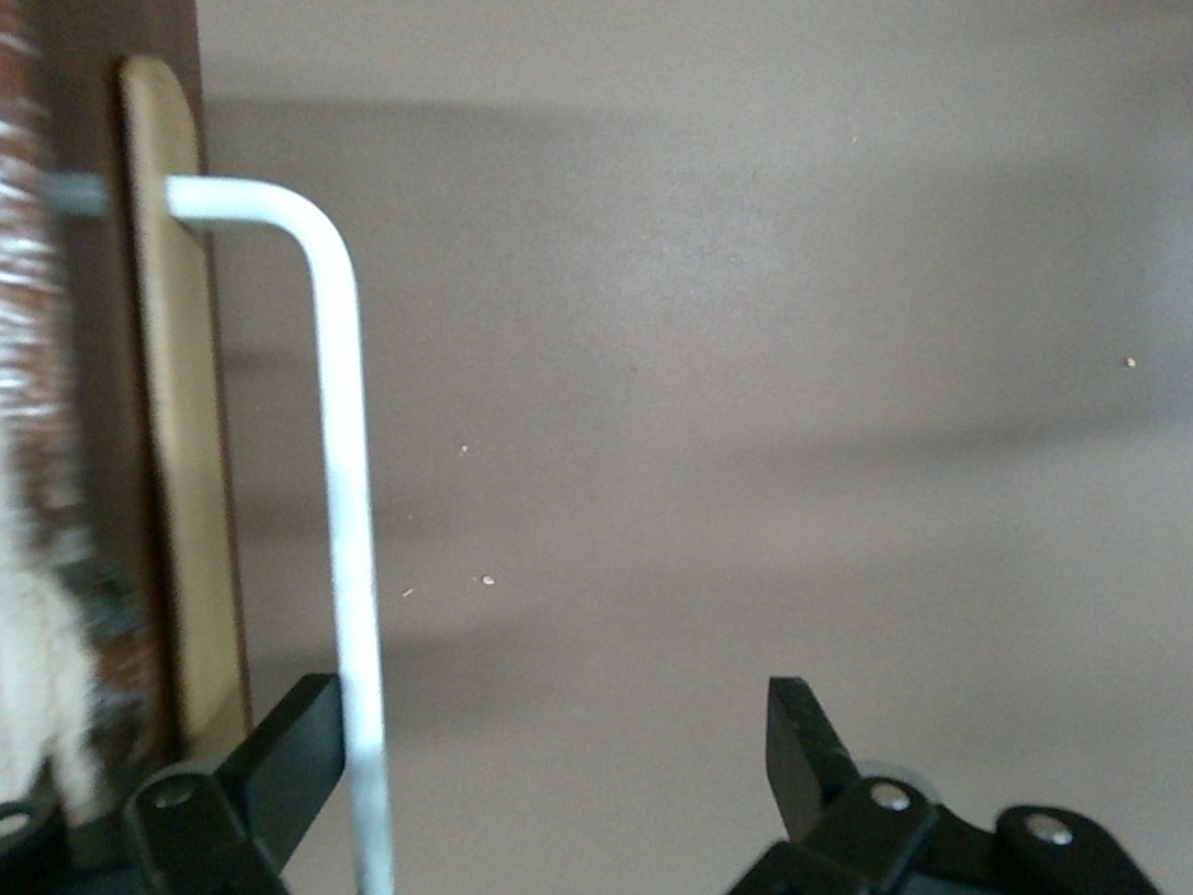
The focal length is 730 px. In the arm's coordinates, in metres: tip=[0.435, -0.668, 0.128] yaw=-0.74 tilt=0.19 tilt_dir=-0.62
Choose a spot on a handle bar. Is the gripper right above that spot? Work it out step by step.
Handle bar: pixel (345, 506)
Going straight down, the gripper lands at: (517, 587)
Offset right in the image ~ -0.041 m
Offset up in the image ~ 0.056 m
Image right, in the arm's axes = (cos(yaw), sin(yaw)) = (cos(-0.74), sin(-0.74)) = (0.738, -0.674)
Image up, in the arm's axes = (-sin(yaw), cos(yaw)) = (0.674, 0.738)
Move = offset right * image right + offset up * image up = -0.041 * (0.738, -0.674) + 0.056 * (0.674, 0.738) = (0.007, 0.069) m
Target = tip + move = (0.435, -0.668) + (0.007, 0.069) = (0.442, -0.599) m
Distance to move = sqrt(0.007**2 + 0.069**2) = 0.069 m
Lined up (within 0.02 m)? 0.069 >= 0.02, so no
